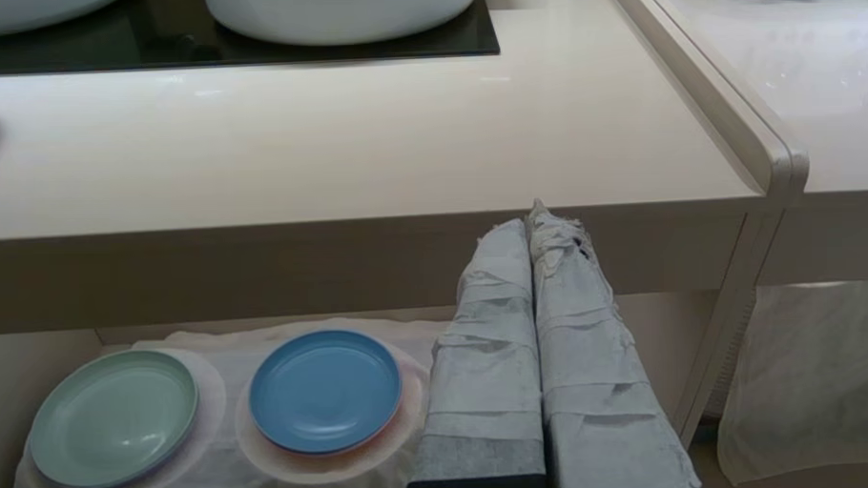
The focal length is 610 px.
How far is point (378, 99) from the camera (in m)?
0.55
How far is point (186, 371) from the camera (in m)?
0.81
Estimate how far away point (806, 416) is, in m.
0.80
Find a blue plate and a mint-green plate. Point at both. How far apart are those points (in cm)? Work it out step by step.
Blue plate: at (325, 383), depth ≈ 81.4 cm
Mint-green plate: at (117, 412), depth ≈ 78.3 cm
Difference in the image plane ≈ 26.3 cm
Depth difference = 81.4 − 78.3 = 3.1 cm
Total distance = √(difference in the image plane² + depth difference²) = √(26.3² + 3.1²) = 26.5 cm
